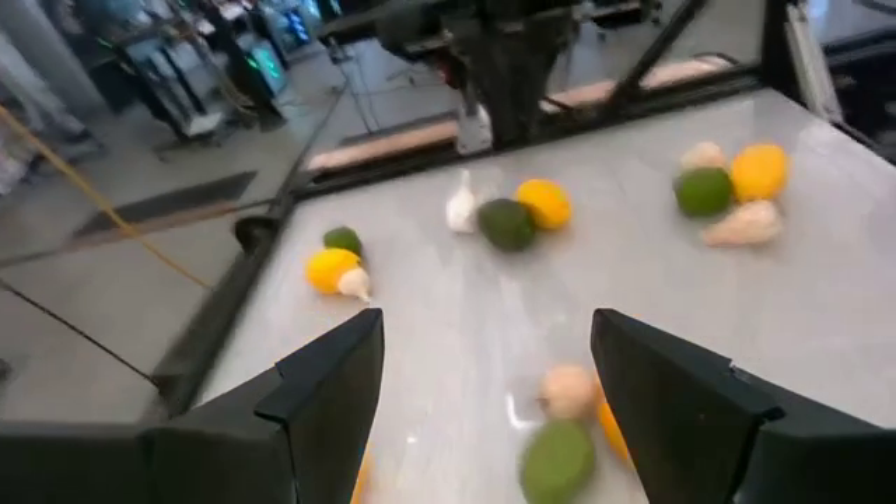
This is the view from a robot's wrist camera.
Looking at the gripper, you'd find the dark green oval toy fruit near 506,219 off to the right in this shot.
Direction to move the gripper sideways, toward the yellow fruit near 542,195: right.
